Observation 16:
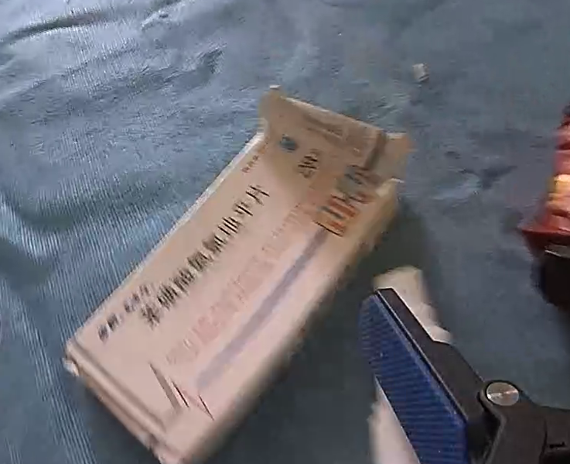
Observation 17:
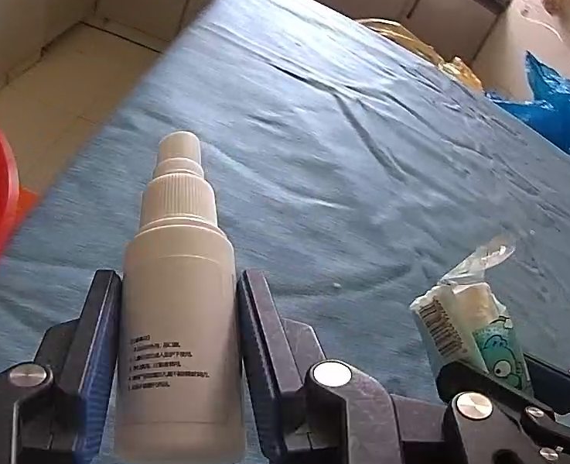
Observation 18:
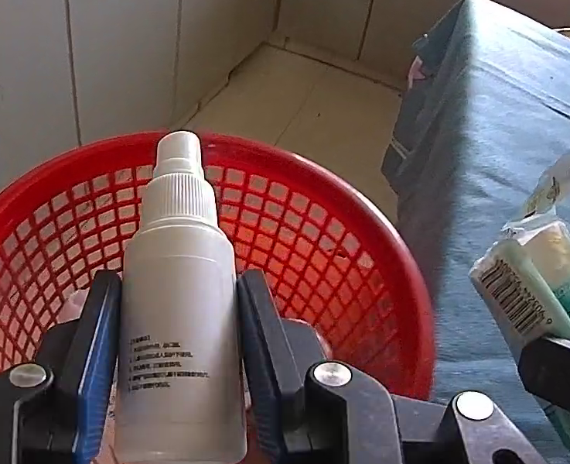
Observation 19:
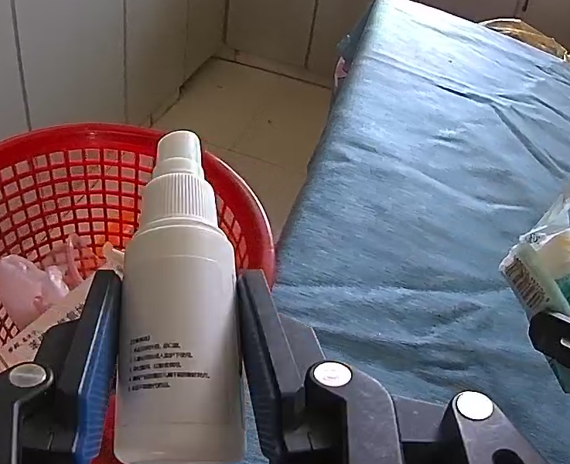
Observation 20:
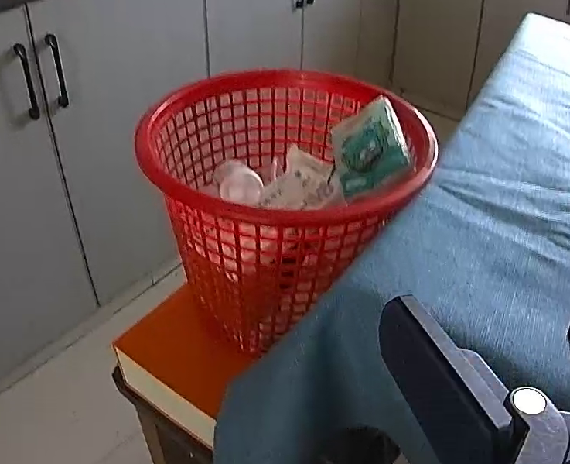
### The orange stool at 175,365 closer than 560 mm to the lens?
Yes.

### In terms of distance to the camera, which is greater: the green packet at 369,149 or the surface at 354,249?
The green packet at 369,149.

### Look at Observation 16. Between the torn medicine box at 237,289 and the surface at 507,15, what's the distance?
197 mm.

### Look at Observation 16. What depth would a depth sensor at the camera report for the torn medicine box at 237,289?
135 mm.

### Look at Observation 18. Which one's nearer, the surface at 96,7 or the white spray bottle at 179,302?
The white spray bottle at 179,302.

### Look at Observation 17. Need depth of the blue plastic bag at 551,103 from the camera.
990 mm.

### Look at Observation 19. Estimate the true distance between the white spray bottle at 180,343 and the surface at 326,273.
159 mm.

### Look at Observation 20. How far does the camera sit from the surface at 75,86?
693 mm.

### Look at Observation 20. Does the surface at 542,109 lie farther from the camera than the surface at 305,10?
No.

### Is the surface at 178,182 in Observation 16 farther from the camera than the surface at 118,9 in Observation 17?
No.

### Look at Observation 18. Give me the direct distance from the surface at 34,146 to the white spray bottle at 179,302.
786 mm.

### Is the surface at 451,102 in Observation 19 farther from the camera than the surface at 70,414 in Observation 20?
No.

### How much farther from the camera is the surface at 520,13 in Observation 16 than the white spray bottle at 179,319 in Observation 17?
111 mm.

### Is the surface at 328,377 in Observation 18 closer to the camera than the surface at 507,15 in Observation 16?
Yes.

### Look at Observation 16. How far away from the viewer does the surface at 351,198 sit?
147 mm.

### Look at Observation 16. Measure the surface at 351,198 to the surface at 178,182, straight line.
64 mm.

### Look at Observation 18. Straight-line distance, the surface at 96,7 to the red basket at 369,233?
741 mm.

